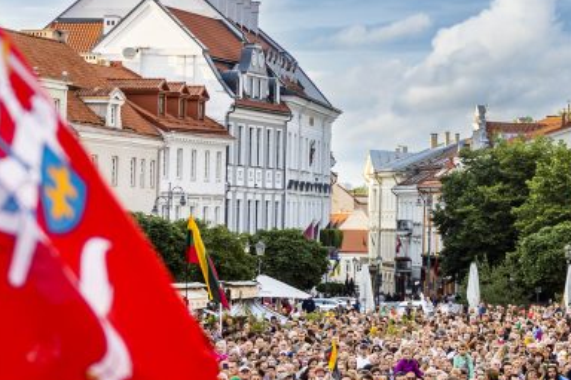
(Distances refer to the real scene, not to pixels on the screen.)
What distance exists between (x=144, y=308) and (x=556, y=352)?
28.9m

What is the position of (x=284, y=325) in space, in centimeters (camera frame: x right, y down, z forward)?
(-2, 293, 4953)

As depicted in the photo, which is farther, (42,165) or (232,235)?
(232,235)

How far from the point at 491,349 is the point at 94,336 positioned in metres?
31.0

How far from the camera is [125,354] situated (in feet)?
20.1

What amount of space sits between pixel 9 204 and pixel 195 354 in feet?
2.80

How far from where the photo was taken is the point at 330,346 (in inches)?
1439

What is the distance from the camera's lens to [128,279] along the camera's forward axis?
6.23m

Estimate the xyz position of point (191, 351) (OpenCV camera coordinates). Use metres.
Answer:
(-0.27, 0.46, 6.51)

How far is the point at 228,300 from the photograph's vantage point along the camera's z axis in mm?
51557

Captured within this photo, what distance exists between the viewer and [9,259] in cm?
595

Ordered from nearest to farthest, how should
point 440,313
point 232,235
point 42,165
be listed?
1. point 42,165
2. point 440,313
3. point 232,235

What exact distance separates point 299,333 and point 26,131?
37.3m

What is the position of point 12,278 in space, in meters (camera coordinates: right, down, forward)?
(-0.70, 0.23, 5.94)

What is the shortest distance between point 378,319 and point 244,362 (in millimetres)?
24934

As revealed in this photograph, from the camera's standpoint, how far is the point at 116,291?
6.18 m

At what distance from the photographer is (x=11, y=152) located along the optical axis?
6.01 m

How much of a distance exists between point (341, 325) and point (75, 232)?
1638 inches

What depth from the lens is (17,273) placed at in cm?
594

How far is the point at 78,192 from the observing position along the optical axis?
614 centimetres

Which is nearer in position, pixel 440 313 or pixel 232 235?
pixel 440 313

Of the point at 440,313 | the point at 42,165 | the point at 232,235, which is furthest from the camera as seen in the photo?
the point at 232,235
